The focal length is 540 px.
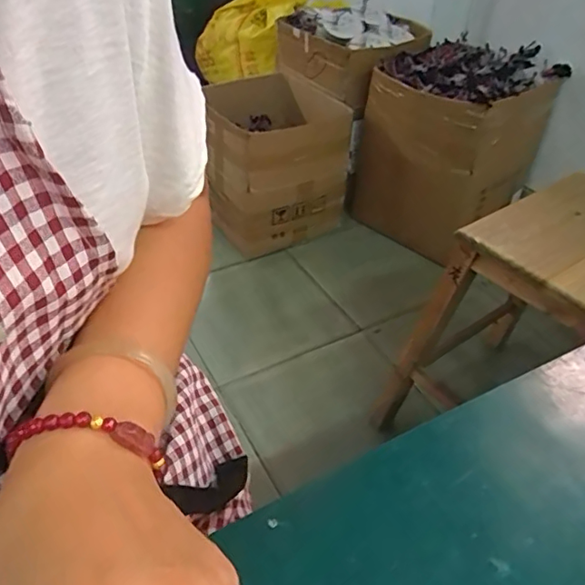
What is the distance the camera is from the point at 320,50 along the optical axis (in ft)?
5.100

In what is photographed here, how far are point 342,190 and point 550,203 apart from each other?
28.03 inches

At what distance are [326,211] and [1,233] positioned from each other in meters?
1.439

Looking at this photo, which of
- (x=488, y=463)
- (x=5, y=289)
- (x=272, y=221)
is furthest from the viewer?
(x=272, y=221)

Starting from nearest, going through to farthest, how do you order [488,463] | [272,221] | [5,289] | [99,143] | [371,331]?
[5,289], [99,143], [488,463], [371,331], [272,221]

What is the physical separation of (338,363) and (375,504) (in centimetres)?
101.7

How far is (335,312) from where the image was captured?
1.426m

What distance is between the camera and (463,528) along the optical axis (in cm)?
25.9

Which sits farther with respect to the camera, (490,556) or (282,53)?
(282,53)

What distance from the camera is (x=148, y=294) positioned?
0.956 ft

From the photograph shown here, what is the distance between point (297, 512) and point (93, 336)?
0.129m

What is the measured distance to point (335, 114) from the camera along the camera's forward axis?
1.560 metres

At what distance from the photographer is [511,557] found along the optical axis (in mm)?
250

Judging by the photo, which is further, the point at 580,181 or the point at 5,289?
the point at 580,181

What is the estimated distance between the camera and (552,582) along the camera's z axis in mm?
243

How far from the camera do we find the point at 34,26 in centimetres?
18.6

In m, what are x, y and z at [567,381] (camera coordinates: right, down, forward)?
(0.164, 0.052, 0.327)

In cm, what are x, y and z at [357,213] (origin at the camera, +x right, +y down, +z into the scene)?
(20.9, -25.4, 172.7)

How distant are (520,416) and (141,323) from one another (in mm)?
212

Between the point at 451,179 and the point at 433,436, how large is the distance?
1.239 m

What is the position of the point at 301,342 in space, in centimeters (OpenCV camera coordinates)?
(2.1, 12.5, 134.6)

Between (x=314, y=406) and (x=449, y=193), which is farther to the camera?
(x=449, y=193)

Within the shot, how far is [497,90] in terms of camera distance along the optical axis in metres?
1.340
